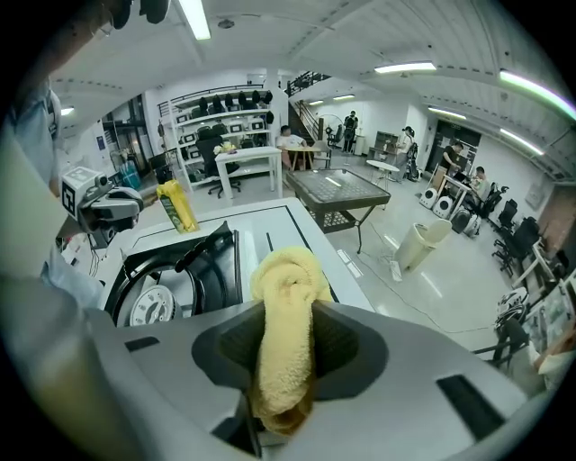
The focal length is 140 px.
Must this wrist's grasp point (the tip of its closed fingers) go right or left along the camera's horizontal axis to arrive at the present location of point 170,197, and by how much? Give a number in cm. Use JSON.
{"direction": "left", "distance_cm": 24.6}

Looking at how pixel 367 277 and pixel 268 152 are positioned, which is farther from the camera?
pixel 268 152

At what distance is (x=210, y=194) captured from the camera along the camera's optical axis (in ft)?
8.08

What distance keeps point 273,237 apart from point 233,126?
308.9 cm

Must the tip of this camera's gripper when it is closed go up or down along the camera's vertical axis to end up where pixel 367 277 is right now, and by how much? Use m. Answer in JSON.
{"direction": "down", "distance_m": 0.348}

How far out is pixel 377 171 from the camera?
387.0 cm

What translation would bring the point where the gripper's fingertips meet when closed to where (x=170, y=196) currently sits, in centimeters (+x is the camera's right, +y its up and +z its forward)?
(-24.5, 12.8, 11.7)

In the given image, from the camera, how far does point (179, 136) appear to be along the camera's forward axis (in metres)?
2.02

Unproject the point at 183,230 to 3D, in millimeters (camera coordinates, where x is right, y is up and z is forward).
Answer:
(-275, 5, 292)

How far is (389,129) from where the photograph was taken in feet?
10.55

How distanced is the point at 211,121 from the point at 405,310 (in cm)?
431.3

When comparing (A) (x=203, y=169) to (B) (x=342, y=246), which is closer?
(B) (x=342, y=246)

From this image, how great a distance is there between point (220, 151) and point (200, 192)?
136.1 centimetres

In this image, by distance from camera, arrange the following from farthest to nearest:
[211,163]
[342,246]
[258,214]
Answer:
[211,163] > [342,246] > [258,214]

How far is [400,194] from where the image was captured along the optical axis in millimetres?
2547

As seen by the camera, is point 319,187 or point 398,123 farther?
point 398,123

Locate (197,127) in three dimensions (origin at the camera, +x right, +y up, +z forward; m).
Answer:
(-2.099, 2.358, 2.218)

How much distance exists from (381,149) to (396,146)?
2.264 ft

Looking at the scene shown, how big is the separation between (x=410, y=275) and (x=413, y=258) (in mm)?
217

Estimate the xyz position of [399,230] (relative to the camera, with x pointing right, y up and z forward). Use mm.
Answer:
(1485, 27, 1593)

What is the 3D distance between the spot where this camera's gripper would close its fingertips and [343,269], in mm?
167

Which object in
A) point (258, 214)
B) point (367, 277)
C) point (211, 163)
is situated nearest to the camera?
point (258, 214)

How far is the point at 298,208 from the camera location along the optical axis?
397mm

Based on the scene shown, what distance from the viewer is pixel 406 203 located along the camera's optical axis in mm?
2260

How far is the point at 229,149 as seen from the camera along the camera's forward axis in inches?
65.41

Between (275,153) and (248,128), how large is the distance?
163.7 cm

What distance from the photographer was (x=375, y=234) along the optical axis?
4.996 ft
